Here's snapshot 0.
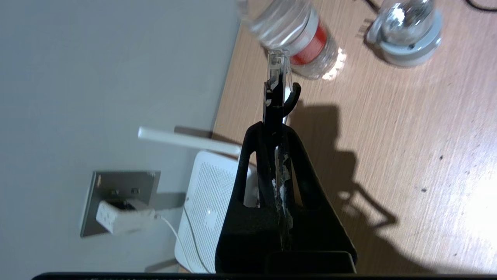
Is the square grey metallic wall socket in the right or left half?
left
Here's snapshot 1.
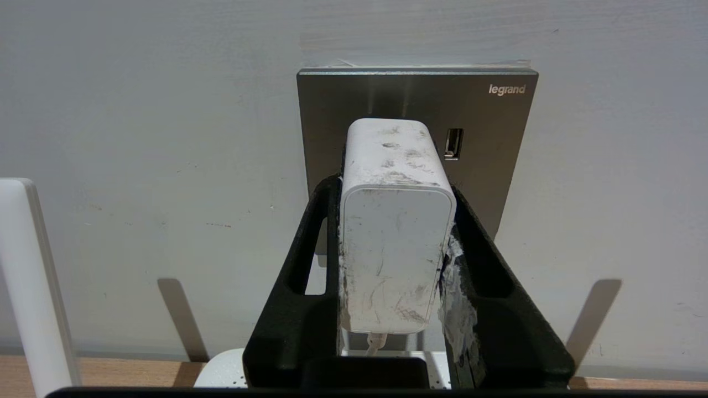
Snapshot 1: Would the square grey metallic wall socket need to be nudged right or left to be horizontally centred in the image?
left
